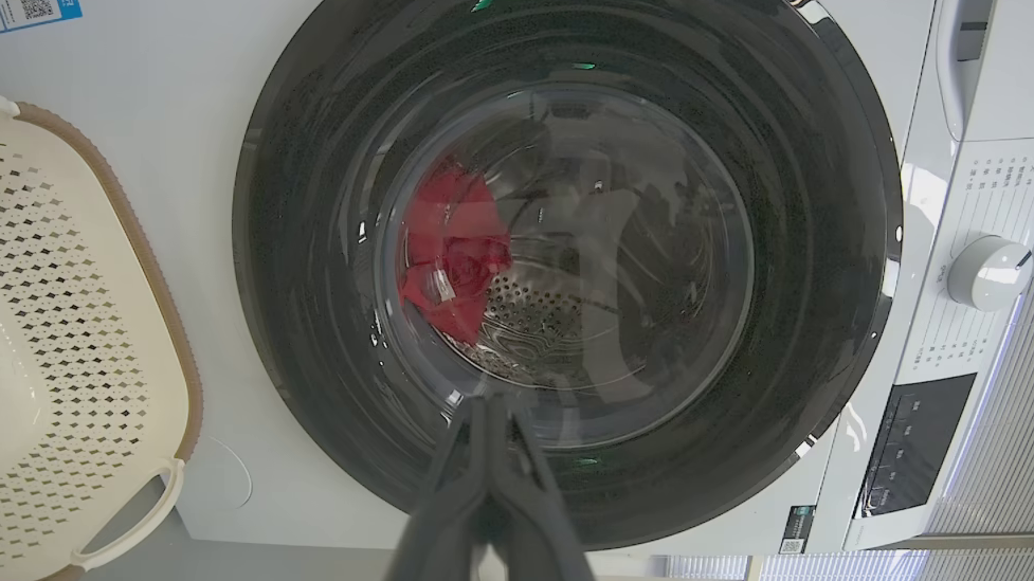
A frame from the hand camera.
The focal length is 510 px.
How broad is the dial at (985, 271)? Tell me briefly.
A grasp on the dial at (985, 271) requires a jaw opening of about 5.3 centimeters.
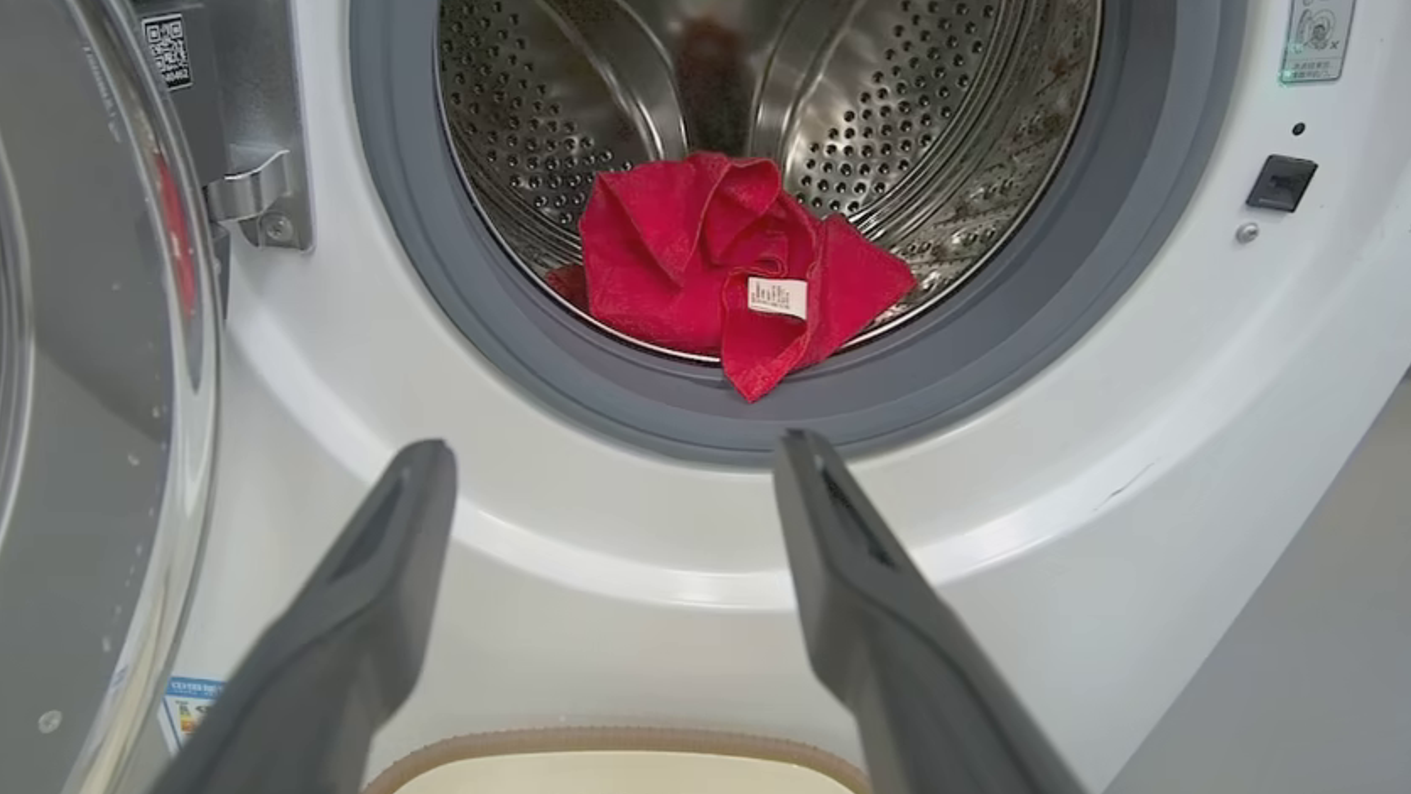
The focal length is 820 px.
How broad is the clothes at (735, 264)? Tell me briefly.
A grasp on the clothes at (735, 264) requires a jaw opening of about 9.7 centimeters.
